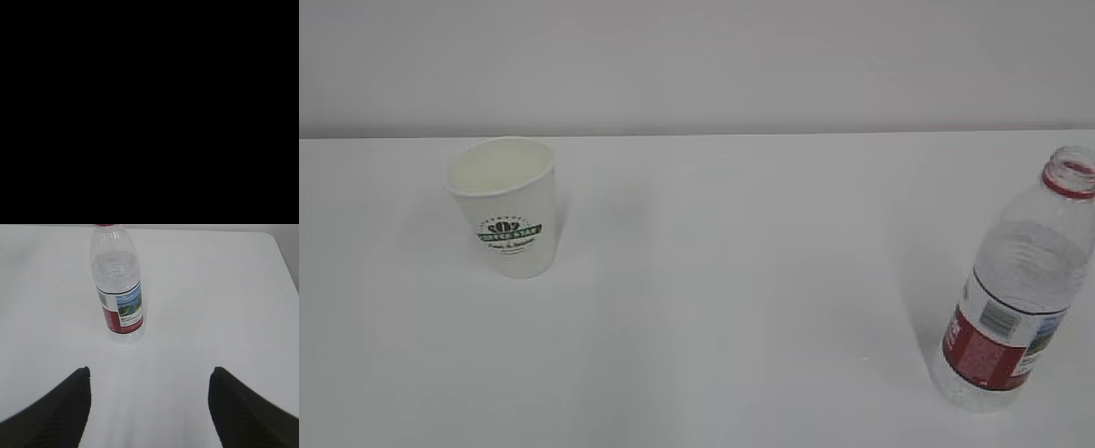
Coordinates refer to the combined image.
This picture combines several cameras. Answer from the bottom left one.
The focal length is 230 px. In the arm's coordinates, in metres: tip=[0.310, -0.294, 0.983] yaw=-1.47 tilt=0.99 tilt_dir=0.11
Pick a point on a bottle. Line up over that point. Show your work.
Bottle: pixel (116, 284)
Going straight down, the gripper lands at: (147, 434)
Offset right in the image ≈ -0.037 m
Offset up in the image ≈ 0.159 m
Image right, in the arm's axes = (cos(yaw), sin(yaw)) = (cos(-1.47), sin(-1.47)) = (0.101, -0.995)
Image up, in the arm's axes = (-sin(yaw), cos(yaw)) = (0.995, 0.101)
Move = offset right × image right + offset up × image up = -0.037 × (0.101, -0.995) + 0.159 × (0.995, 0.101) = (0.154, 0.053) m
New position = tip + move = (0.310, -0.294) + (0.154, 0.053) = (0.464, -0.241) m
Length of the move = √(0.154² + 0.053²) = 0.163 m
Lined up to begin with (within 0.02 m)? 0.163 ≥ 0.02, so no
